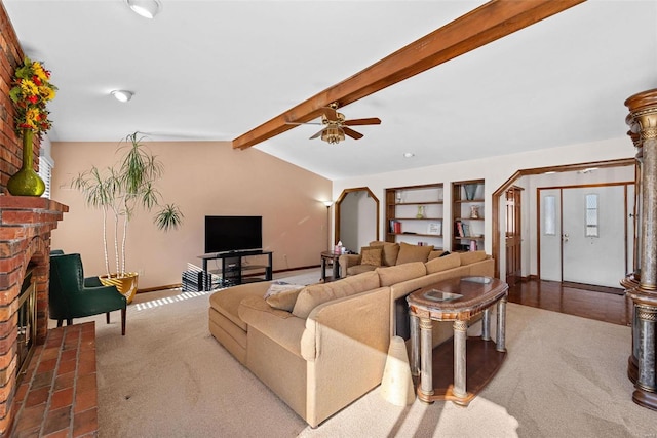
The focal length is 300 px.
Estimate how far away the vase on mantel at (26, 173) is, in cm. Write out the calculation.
Opposite edges: (26, 128), (26, 196)
True size ≈ 37.9 cm
Size in pixels = 196 - 128 = 68 px
Depth = focal length * true size / size in pixels = 300 * 37.9 / 68 = 167.2 cm
